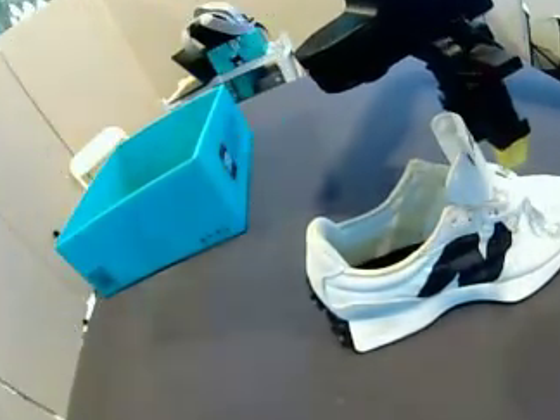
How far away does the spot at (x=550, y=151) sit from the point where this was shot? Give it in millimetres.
Roughly 407 millimetres from the viewpoint.
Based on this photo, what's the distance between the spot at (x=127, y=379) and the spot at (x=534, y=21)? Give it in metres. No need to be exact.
Roughly 2.46 metres in a straight line.
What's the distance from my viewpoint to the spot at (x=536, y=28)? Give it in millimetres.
Estimated at 1614 millimetres.
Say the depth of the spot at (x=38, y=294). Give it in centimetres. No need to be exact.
About 164 centimetres from the camera.
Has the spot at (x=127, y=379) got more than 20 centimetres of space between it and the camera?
yes
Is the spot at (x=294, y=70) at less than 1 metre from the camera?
no
